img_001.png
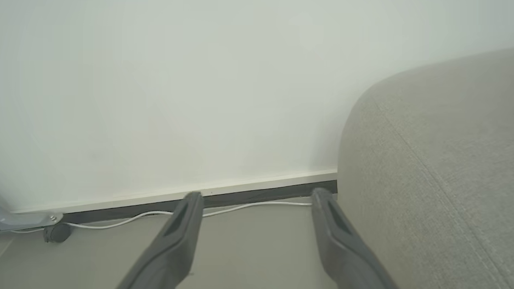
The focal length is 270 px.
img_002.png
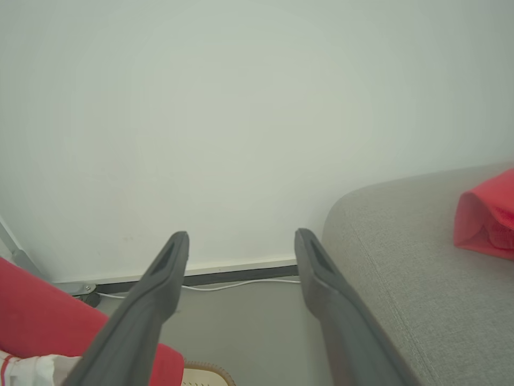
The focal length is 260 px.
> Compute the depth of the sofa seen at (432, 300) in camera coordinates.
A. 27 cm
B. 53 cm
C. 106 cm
A
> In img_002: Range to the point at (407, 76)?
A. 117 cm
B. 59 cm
B
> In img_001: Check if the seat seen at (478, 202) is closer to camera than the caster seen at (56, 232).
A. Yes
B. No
A
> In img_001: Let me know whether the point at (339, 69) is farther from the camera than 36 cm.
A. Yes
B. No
A
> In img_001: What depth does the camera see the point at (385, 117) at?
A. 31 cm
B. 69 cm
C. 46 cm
A
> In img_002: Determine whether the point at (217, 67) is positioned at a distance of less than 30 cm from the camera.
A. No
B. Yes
A
